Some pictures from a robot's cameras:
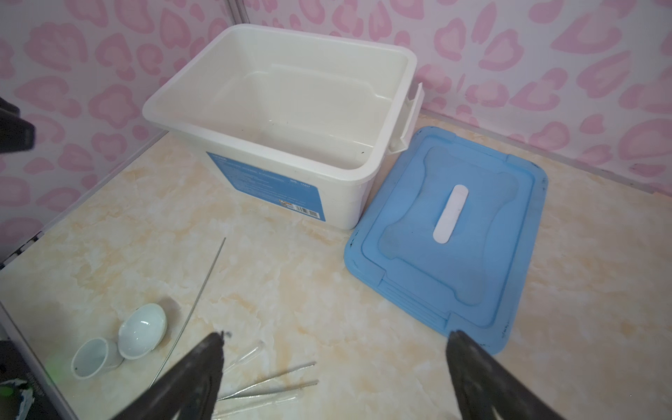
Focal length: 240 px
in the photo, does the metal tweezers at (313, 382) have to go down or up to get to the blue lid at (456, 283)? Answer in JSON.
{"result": "up"}
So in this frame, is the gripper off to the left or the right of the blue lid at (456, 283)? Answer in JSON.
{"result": "left"}
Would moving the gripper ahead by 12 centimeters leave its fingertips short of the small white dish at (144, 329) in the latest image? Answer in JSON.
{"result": true}
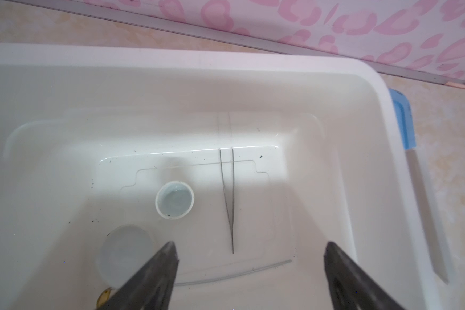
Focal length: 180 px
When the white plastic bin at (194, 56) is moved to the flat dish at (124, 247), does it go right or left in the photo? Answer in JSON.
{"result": "left"}
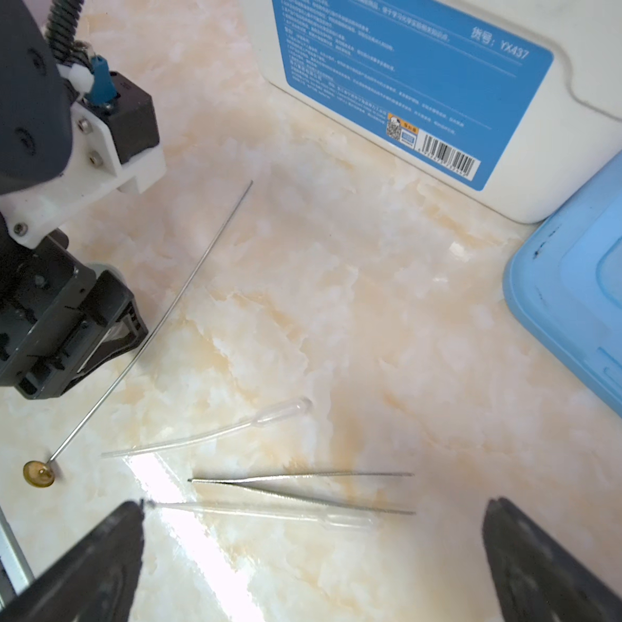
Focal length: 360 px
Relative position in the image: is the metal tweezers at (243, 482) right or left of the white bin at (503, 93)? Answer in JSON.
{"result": "left"}
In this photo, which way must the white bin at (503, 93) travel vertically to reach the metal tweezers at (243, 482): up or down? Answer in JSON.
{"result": "down"}
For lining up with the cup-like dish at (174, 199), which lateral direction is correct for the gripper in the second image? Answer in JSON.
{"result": "left"}
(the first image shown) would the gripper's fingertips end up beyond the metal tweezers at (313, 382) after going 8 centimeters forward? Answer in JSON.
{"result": false}
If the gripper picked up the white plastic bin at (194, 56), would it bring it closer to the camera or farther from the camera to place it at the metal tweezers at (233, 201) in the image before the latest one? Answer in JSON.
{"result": "farther"}
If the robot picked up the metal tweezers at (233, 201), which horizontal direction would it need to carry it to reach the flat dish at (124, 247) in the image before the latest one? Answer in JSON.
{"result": "left"}
